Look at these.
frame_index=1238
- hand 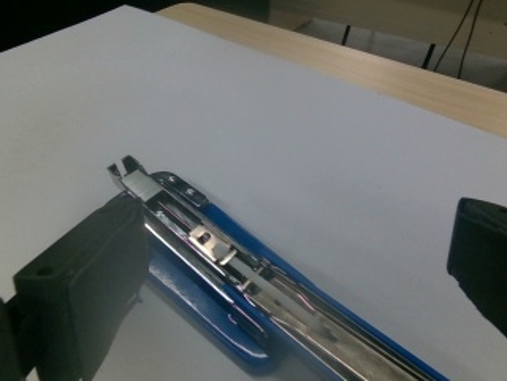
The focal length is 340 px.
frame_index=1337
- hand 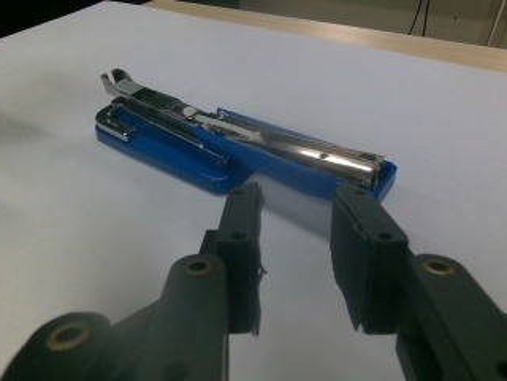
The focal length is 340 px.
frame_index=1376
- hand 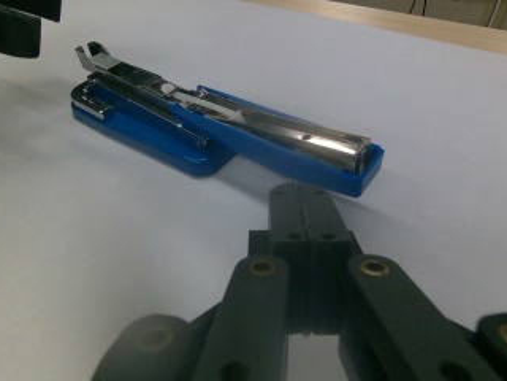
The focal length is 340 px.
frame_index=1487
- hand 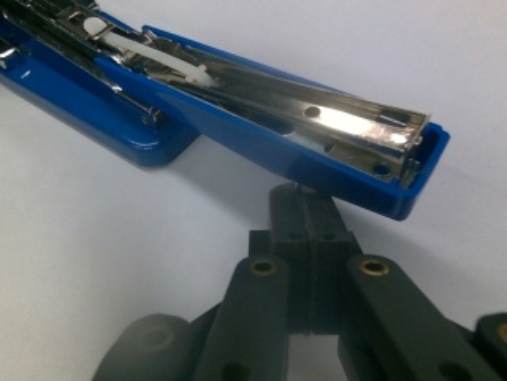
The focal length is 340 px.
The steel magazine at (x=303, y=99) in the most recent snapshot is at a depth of 85 millimeters.
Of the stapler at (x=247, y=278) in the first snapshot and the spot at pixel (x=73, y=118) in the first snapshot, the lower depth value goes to the stapler at (x=247, y=278) in the first snapshot.
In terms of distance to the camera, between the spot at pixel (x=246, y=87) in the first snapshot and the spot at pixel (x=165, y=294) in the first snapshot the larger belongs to the spot at pixel (x=246, y=87) in the first snapshot.
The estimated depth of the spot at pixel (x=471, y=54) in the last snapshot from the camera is 163 millimeters.
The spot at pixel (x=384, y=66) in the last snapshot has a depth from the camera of 160 millimeters.
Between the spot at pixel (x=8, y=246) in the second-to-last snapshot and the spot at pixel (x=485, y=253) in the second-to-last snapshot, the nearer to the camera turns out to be the spot at pixel (x=485, y=253) in the second-to-last snapshot.
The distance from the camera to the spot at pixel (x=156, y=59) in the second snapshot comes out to 361 millimeters.
